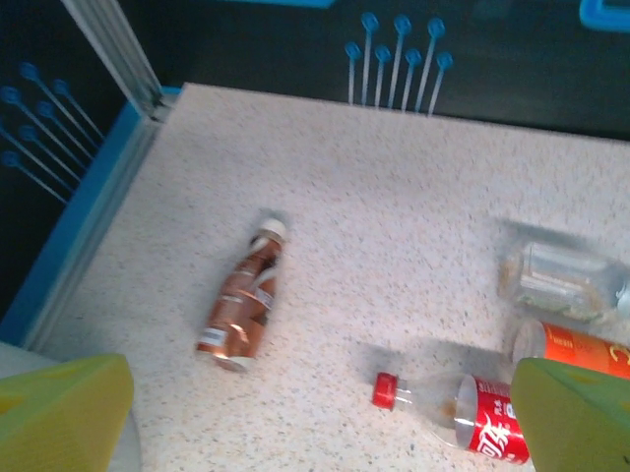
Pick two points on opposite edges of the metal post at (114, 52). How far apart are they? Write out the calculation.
True span ≈ 5.5 cm
Edge pixels: (102, 61), (136, 39)
Span in pixels = √((136 - 102)² + (61 - 39)²) = 40 px
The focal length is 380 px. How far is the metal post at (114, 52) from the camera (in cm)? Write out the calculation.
Depth = focal length × true span / span in pixels = 380 × 5.5 / 40 = 52.2 cm
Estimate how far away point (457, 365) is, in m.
0.378
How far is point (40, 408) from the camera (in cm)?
6.6
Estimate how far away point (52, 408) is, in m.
0.068
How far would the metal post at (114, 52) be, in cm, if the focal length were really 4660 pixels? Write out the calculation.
Depth = focal length × true span / span in pixels = 4660 × 5.5 / 40 = 640.8 cm
